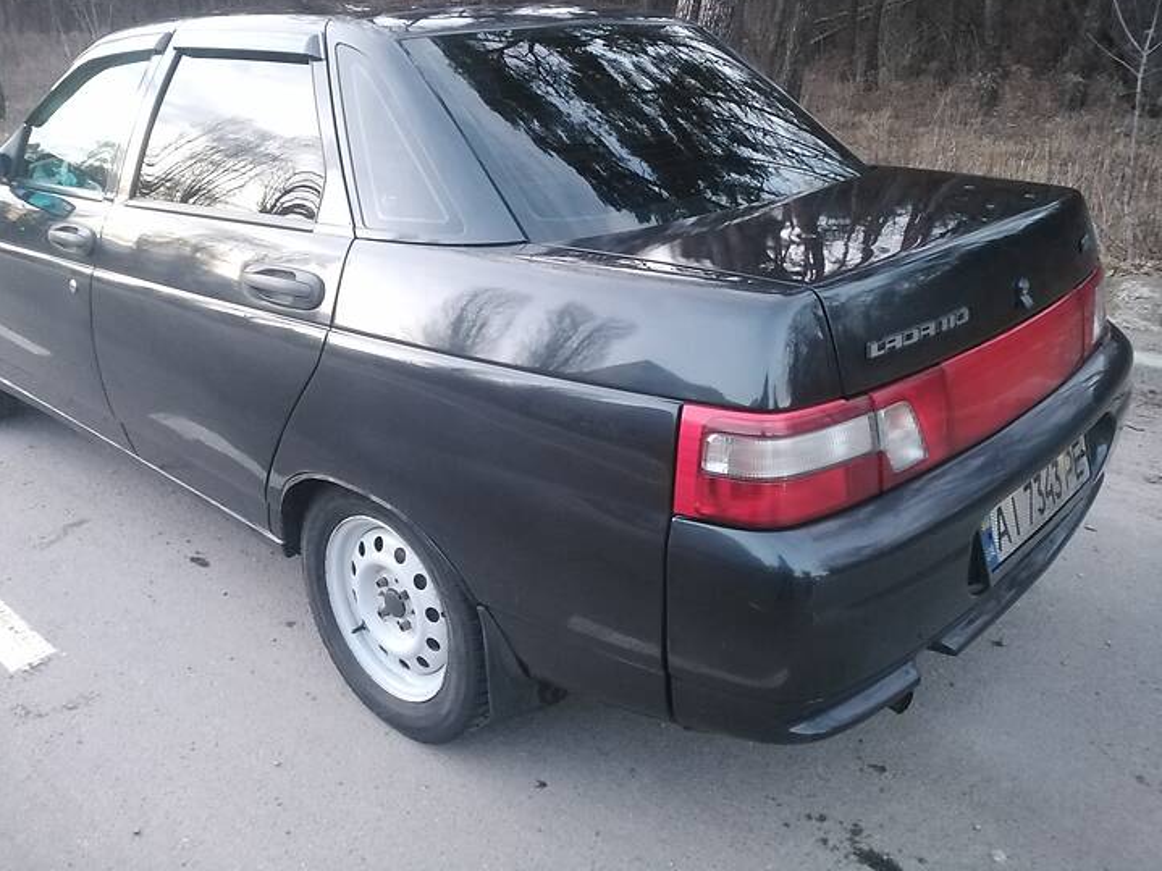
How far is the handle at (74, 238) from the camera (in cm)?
237.5
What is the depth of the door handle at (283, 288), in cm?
175.0
